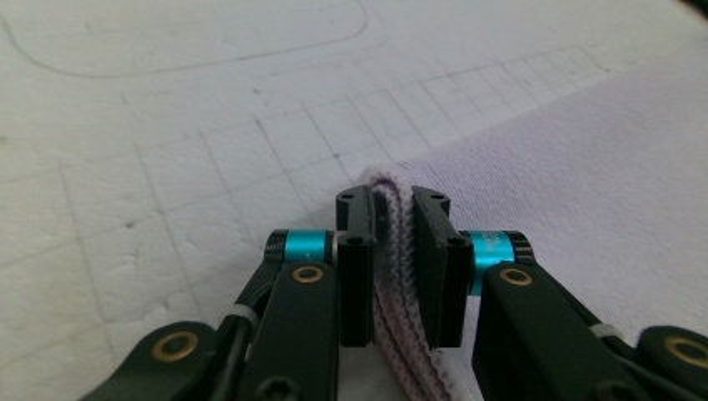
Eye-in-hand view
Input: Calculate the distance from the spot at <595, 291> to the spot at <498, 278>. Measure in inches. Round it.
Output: It comes to 3 inches.
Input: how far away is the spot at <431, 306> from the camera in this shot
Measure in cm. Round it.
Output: Close to 8 centimetres.
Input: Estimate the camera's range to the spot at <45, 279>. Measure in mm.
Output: 87 millimetres or so.
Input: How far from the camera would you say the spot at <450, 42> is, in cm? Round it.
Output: 19 centimetres or so.
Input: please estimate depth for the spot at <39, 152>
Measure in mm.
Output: 103 millimetres, roughly.
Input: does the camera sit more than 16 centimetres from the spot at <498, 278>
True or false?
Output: False.
